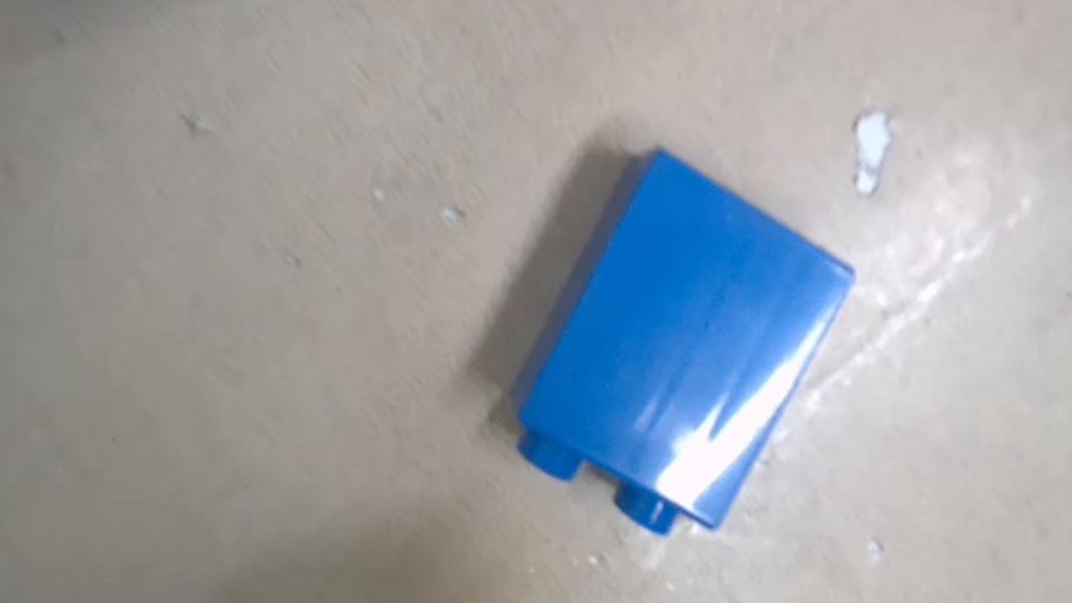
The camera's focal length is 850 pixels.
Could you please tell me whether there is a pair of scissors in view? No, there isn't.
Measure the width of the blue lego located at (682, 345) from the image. 33 mm
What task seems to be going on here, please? The camera seems to be positioned over a blue toy brick, possibly to pick it up.
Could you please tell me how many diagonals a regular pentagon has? Five diagonals.
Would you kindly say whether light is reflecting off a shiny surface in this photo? Yes, it is.
